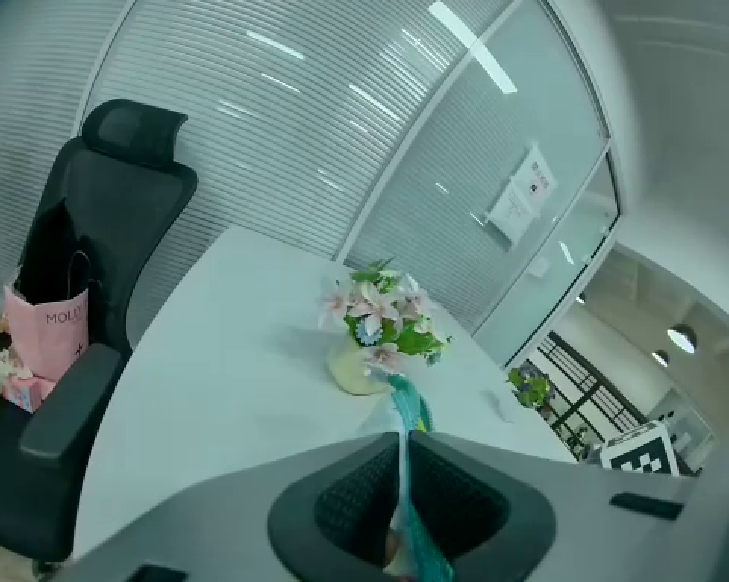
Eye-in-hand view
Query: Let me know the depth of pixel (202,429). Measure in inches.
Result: 7.6 inches
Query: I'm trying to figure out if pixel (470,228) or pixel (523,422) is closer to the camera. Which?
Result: pixel (523,422)
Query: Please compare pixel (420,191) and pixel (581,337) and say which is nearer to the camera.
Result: pixel (420,191)
